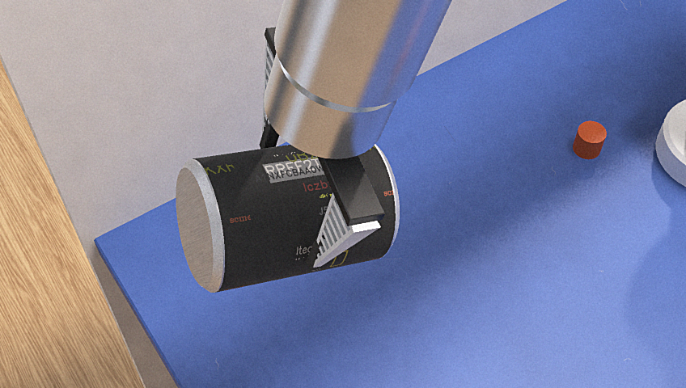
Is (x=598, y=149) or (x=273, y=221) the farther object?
(x=598, y=149)

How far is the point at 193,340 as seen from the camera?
823 mm

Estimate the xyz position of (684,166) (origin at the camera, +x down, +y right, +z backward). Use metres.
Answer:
(-0.025, 0.322, -0.893)

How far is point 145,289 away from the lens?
2.795ft

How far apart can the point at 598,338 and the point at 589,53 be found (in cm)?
33.7

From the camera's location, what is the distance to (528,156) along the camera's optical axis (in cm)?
93.6

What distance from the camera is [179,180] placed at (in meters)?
0.53

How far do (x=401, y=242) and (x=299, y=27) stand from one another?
1.642 feet

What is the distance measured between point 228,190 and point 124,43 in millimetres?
284

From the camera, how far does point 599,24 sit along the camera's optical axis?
1.04 m

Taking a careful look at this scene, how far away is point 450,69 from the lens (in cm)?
100.1

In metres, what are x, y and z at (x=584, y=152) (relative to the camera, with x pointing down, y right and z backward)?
(-0.041, 0.236, -0.926)

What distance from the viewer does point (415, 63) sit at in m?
0.41

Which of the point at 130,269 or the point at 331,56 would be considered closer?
the point at 331,56

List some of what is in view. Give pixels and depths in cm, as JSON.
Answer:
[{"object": "can", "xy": [268, 215], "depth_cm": 49.6}]

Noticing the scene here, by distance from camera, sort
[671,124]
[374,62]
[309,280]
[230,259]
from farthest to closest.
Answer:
[671,124] > [309,280] > [230,259] > [374,62]

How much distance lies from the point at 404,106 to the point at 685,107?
27.5cm

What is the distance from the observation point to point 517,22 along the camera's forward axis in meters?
1.03
